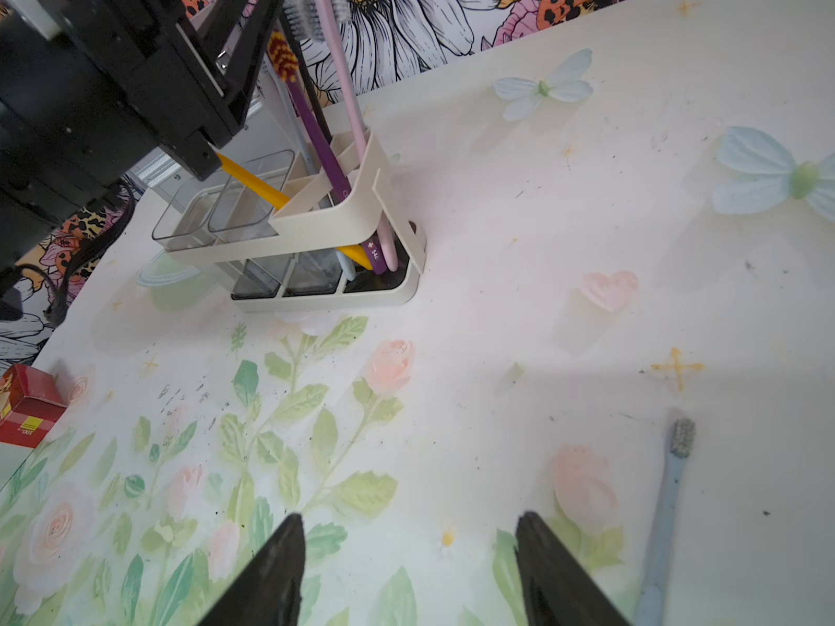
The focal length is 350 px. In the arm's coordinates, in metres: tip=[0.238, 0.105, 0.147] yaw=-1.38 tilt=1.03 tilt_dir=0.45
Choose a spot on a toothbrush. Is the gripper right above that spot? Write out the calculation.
Toothbrush: at (681, 435)
Spot straight below the gripper: (504, 535)
Offset right in the image ≈ 0.106 m
Offset up in the image ≈ 0.048 m
Image right, in the arm's axes = (cos(yaw), sin(yaw)) = (cos(-1.38), sin(-1.38)) = (0.190, -0.982)
Image up, in the arm's axes = (-sin(yaw), cos(yaw)) = (0.982, 0.190)
Move = offset right * image right + offset up * image up = 0.106 * (0.190, -0.982) + 0.048 * (0.982, 0.190) = (0.067, -0.095) m
Goal = tip + move = (0.238, 0.105) + (0.067, -0.095) = (0.305, 0.010) m
Length of the move = sqrt(0.067^2 + (-0.095)^2) = 0.116 m
Lined up (within 0.02 m)? 0.116 >= 0.02, so no
